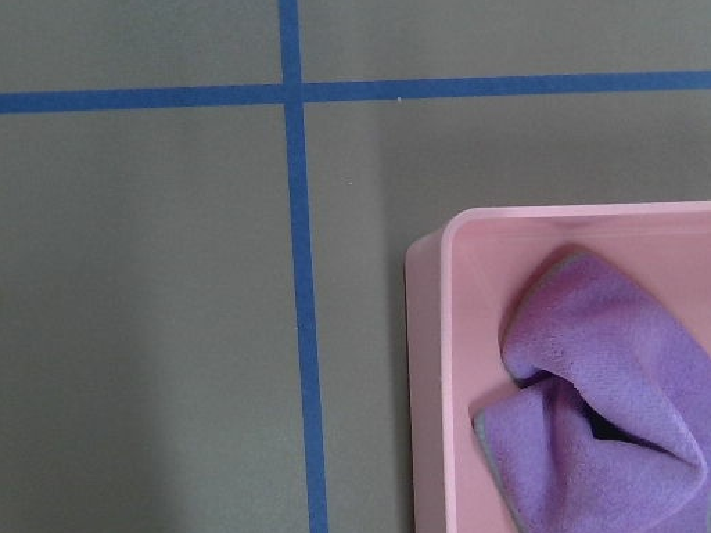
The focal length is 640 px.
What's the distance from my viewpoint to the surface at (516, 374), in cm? I'd estimate 35.3 cm.
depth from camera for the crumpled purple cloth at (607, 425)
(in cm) 31.8 cm, roughly.
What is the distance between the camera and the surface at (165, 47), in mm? Estimated at 327 mm.
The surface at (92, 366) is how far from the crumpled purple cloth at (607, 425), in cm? About 26.1 cm.
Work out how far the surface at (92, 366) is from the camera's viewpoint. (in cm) Roughly 32.6 cm from the viewpoint.
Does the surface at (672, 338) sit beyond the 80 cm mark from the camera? no
